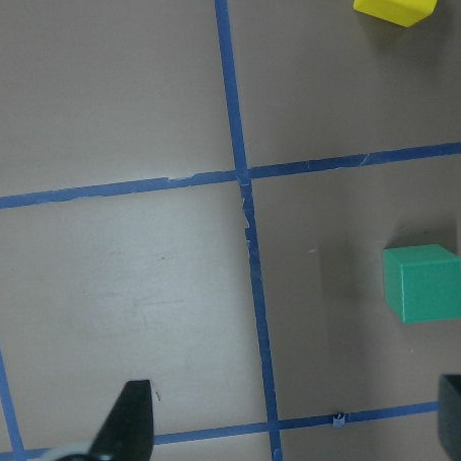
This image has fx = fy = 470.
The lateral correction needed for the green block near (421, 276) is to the right.
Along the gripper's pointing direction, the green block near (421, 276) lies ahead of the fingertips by 0.207 m.
